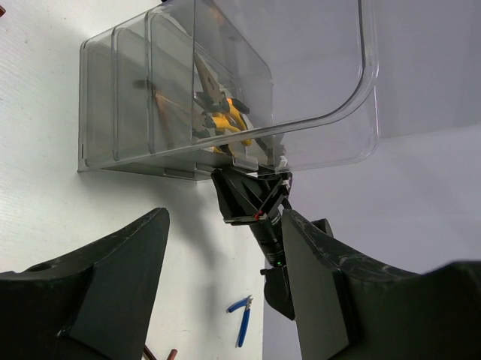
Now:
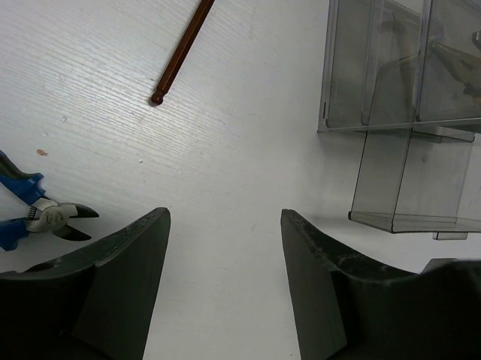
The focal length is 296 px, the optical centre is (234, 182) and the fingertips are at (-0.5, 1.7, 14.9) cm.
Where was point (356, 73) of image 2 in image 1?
[107, 115]
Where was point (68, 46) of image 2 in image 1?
out of view
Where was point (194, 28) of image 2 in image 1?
out of view
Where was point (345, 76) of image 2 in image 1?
[98, 119]
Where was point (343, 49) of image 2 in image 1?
[95, 95]
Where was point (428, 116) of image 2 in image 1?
[159, 149]
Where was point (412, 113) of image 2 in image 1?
[149, 147]
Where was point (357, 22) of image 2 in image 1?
[104, 73]
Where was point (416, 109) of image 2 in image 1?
[151, 144]
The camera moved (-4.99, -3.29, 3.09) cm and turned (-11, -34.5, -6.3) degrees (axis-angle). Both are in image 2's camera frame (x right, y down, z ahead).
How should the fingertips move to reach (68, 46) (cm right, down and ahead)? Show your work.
In image 1: out of view, so can't triangulate
Depth ≈ 21.5 cm
Right of the camera ≈ -12.3 cm
Down from the camera ≈ -10.1 cm
From the fingertips = (right, down, depth) - fingertips = (-12.3, -10.1, 21.5) - (-0.5, 1.7, 14.9) = (-11.8, -11.8, 6.6) cm
If I closed now, would that point be between the fingertips? no
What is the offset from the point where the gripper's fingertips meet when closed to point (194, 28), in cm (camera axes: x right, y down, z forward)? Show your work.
In image 1: out of view, so can't triangulate
Depth ≈ 25.4 cm
Right of the camera ≈ -3.5 cm
Down from the camera ≈ -13.4 cm
From the fingertips = (right, down, depth) - fingertips = (-3.5, -13.4, 25.4) - (-0.5, 1.7, 14.9) = (-3.0, -15.1, 10.5) cm
If I closed now, would that point be between the fingertips? no
